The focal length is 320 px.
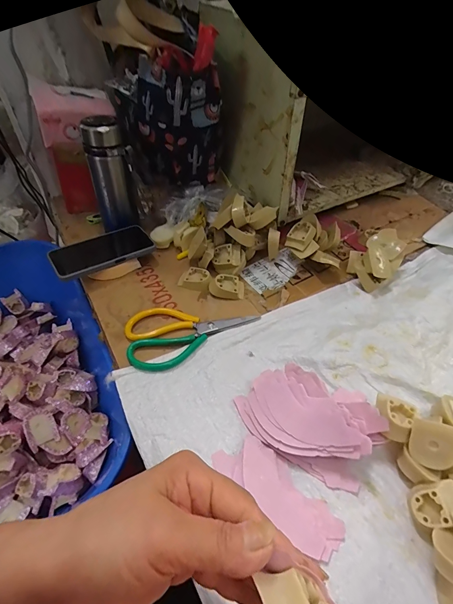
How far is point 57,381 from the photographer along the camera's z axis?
0.54 metres

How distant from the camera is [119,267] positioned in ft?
1.75

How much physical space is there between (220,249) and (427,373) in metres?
0.36

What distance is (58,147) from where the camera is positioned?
0.59m

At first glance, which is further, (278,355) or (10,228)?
(10,228)

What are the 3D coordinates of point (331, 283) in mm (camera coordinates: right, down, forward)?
(179, -31, 539)

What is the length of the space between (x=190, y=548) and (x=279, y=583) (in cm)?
5.1

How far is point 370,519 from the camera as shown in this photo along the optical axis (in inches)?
12.60

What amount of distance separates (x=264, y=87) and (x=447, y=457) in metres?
0.53

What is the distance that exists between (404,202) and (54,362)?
782 millimetres

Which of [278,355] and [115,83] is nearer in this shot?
[278,355]

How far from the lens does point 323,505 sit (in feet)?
1.07

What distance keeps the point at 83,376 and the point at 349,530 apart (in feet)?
1.43

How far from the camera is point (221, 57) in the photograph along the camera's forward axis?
0.52 metres

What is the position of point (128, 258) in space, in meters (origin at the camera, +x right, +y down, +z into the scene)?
(-0.166, -0.073, 0.538)

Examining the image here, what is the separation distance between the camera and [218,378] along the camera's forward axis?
0.42 m

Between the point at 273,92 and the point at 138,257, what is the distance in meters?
0.33

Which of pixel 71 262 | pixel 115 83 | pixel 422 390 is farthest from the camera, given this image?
pixel 71 262

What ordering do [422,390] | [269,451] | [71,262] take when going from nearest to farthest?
[269,451] → [422,390] → [71,262]

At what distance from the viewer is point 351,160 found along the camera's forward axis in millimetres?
721

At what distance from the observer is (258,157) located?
0.56 meters

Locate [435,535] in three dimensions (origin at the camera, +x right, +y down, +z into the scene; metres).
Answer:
(0.187, 0.209, 0.285)

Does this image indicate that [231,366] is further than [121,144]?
No
